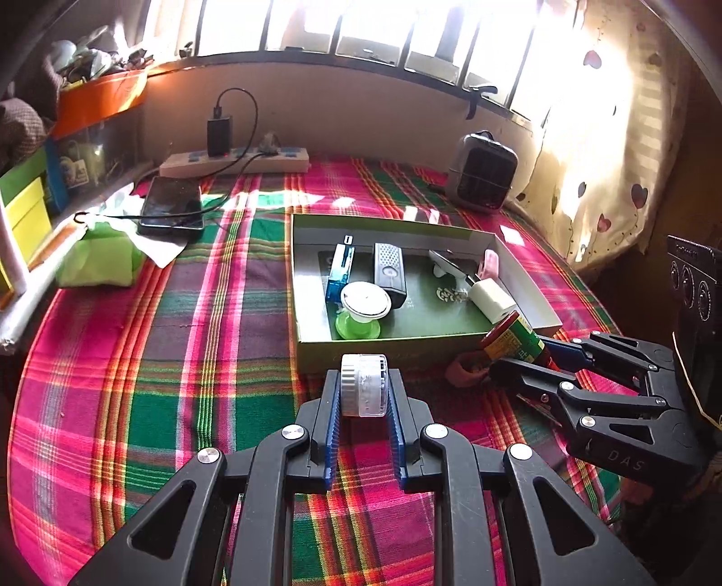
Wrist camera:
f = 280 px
> I want to know how far the point at column 325, row 405 is from the camera.
(A) 94 mm
(B) 166 mm
A
> I want to know how far the point at column 392, row 125 is from the camera.
(A) 489 mm
(B) 1115 mm
(C) 738 mm
A
> I want to know how far the point at column 245, row 394 is from the camera.
(A) 259 mm
(B) 428 mm
(C) 157 mm
C
> I want to know how far the point at column 393, row 334 is from the camera.
(A) 60 mm
(B) 113 mm
(C) 213 mm
C
> I want to know how far the point at column 372, row 446 is from the camera.
(A) 151 mm
(B) 94 mm
(C) 58 mm
A
> I want to know how far the point at column 349, row 544 is from the camera.
(A) 107 mm
(B) 213 mm
A
> Now find how far the point at column 392, row 125 is from the point at column 349, row 544.
(A) 637 mm
(B) 2044 mm
(C) 1141 mm
A
> what is distance of the point at column 337, row 499 to the camera
(A) 215 mm
(B) 125 mm
(C) 632 mm
(D) 368 mm
B
